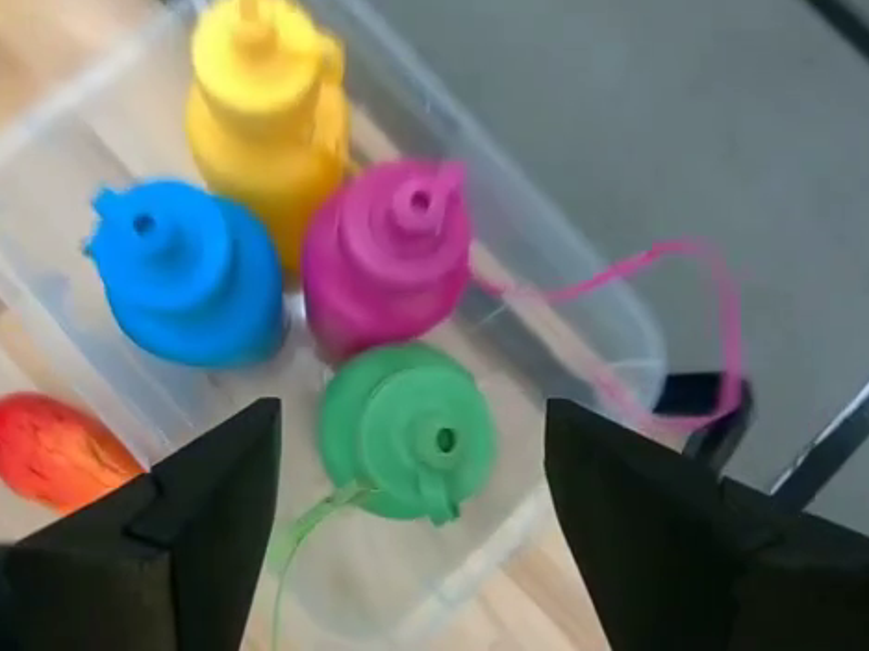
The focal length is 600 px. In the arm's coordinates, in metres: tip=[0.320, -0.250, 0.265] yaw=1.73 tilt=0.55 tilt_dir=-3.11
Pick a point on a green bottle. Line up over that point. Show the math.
Green bottle: pixel (406, 431)
Where the gripper would land: (368, 429)
Offset right in the picture: about 0.012 m
Offset up in the picture: about -0.001 m
Picture right, in the arm's axes = (cos(yaw), sin(yaw)) = (cos(1.73), sin(1.73)) = (-0.159, 0.987)
Picture up, in the arm's axes = (-sin(yaw), cos(yaw)) = (-0.987, -0.159)
Move = offset right * picture right + offset up * picture up = 0.012 * (-0.159, 0.987) + (-0.001) * (-0.987, -0.159) = (-0.001, 0.012) m
Target = tip + move = (0.320, -0.250) + (-0.001, 0.012) = (0.319, -0.238) m
Distance to move = sqrt((-0.001)^2 + 0.012^2) = 0.012 m
Already lined up (within 0.02 m)? 0.012 < 0.02, so yes
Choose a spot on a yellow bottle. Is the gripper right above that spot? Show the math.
Yellow bottle: pixel (267, 102)
Where the gripper would land: (368, 429)
Offset right in the picture: about -0.036 m
Offset up in the picture: about 0.114 m
Picture right, in the arm's axes = (cos(yaw), sin(yaw)) = (cos(1.73), sin(1.73)) = (-0.159, 0.987)
Picture up, in the arm's axes = (-sin(yaw), cos(yaw)) = (-0.987, -0.159)
Move = offset right * picture right + offset up * picture up = -0.036 * (-0.159, 0.987) + 0.114 * (-0.987, -0.159) = (-0.107, -0.054) m
Target = tip + move = (0.320, -0.250) + (-0.107, -0.054) = (0.213, -0.304) m
Distance to move = sqrt((-0.107)^2 + (-0.054)^2) = 0.120 m
Lined up (within 0.02 m)? 0.120 >= 0.02, so no
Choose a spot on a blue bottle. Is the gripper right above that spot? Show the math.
Blue bottle: pixel (180, 249)
Where the gripper would land: (368, 429)
Offset right in the picture: about -0.063 m
Offset up in the picture: about 0.058 m
Picture right, in the arm's axes = (cos(yaw), sin(yaw)) = (cos(1.73), sin(1.73)) = (-0.159, 0.987)
Picture up, in the arm's axes = (-sin(yaw), cos(yaw)) = (-0.987, -0.159)
Move = offset right * picture right + offset up * picture up = -0.063 * (-0.159, 0.987) + 0.058 * (-0.987, -0.159) = (-0.047, -0.071) m
Target = tip + move = (0.320, -0.250) + (-0.047, -0.071) = (0.273, -0.321) m
Distance to move = sqrt((-0.047)^2 + (-0.071)^2) = 0.085 m
Lined up (within 0.02 m)? 0.085 >= 0.02, so no
